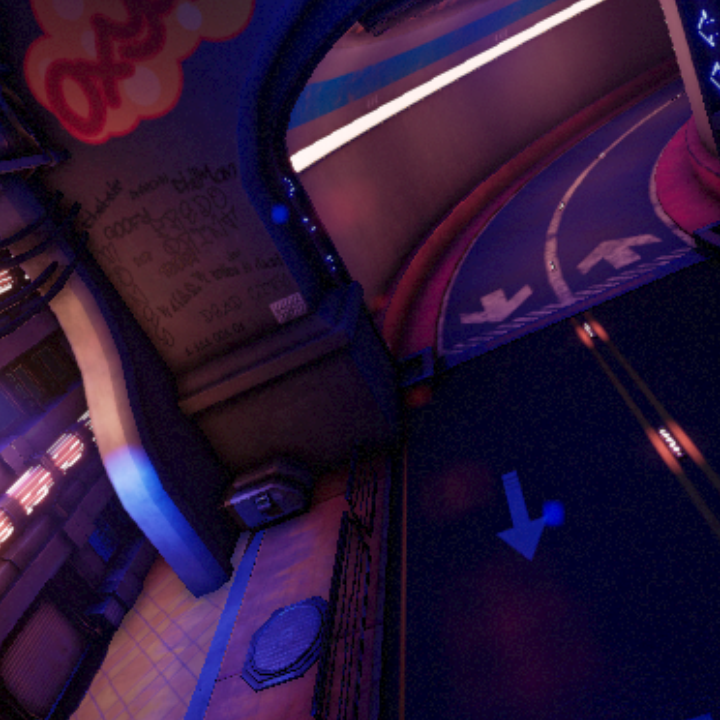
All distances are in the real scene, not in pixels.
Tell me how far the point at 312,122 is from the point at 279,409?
516 inches

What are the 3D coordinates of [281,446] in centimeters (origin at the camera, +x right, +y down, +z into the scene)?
(-223, 250, 1838)

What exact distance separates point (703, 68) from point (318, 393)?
15.1 m

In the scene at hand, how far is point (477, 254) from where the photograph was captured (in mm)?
31440

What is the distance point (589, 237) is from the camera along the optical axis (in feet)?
84.7

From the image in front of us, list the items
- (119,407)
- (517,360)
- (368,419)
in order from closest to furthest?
(119,407) < (368,419) < (517,360)

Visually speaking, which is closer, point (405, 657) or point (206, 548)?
point (405, 657)

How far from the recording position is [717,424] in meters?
12.6

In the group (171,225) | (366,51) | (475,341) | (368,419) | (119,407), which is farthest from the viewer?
(366,51)

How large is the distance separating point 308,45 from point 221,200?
16.3 feet

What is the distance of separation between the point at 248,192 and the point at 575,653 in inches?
495

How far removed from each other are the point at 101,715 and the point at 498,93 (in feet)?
136

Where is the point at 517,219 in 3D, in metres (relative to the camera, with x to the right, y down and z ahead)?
(8.79, -7.78, 33.49)

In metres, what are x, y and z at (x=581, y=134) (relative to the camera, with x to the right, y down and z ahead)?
(16.69, -16.92, 44.95)

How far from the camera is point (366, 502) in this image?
15525mm

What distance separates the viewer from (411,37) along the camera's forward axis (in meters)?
31.8

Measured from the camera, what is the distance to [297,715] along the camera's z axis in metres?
11.4

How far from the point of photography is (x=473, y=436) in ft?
55.1

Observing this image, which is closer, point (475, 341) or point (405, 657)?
point (405, 657)

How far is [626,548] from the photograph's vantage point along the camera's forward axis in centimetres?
1107

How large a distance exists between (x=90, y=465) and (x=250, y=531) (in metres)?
5.24

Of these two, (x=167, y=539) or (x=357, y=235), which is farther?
(x=357, y=235)

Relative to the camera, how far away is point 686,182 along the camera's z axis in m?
25.5
